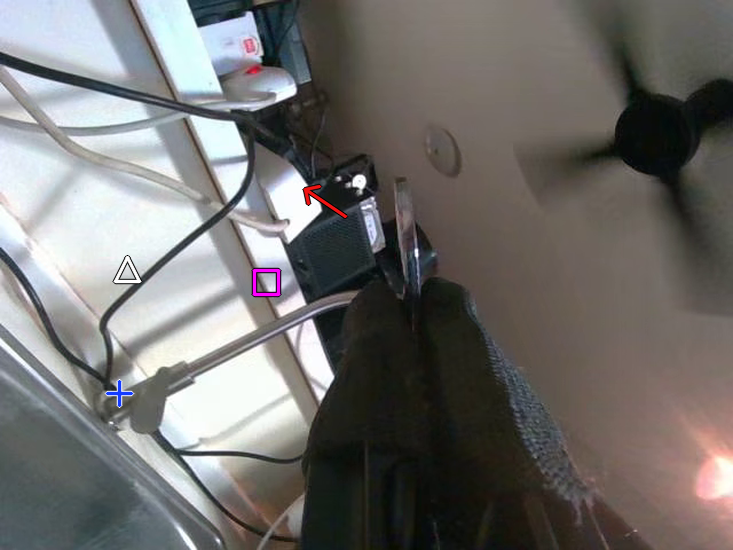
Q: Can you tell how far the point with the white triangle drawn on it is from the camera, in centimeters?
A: 46.3cm
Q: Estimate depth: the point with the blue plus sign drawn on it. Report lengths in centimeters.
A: 44.8cm
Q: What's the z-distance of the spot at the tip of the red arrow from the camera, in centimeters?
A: 46.2cm
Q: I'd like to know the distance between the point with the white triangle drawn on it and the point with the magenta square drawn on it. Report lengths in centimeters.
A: 14.0cm
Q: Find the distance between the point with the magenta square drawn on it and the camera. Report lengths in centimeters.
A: 52.2cm
